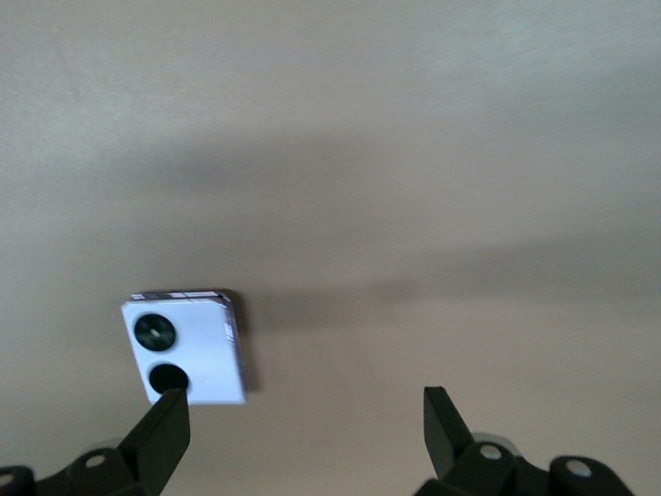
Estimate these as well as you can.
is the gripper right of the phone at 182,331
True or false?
True

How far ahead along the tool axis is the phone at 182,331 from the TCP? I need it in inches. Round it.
Around 4 in

